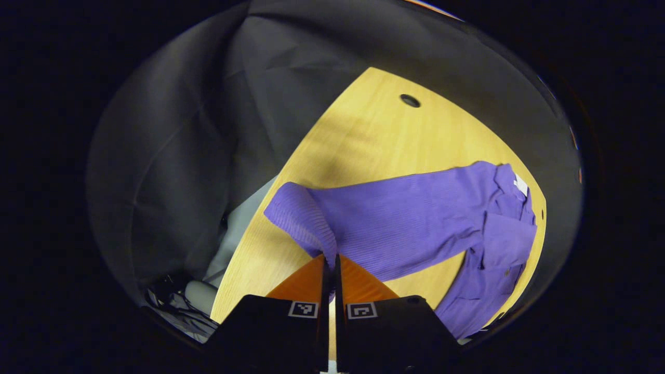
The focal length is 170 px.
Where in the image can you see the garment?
(499, 259)

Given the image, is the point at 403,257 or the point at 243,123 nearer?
the point at 403,257

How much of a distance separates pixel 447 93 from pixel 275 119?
691mm

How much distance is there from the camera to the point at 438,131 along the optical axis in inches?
11.87

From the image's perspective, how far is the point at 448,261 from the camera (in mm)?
191

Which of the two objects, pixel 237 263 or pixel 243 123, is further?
pixel 243 123

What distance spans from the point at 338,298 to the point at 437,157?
313 mm

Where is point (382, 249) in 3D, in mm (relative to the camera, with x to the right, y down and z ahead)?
(66, 86, 195)

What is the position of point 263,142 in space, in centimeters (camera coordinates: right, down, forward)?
(-33.3, -26.8, 73.4)

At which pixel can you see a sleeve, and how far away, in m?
(384, 223), 0.209 m

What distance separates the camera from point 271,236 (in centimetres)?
18.1

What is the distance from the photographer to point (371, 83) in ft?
1.096

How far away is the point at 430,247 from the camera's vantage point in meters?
0.196

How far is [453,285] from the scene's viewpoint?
0.572ft

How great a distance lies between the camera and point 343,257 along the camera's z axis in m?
0.139

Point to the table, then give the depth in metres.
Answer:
[363, 140], 0.253 metres

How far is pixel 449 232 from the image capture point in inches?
8.06

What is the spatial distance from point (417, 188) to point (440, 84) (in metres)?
0.394

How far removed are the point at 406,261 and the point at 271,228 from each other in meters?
0.179
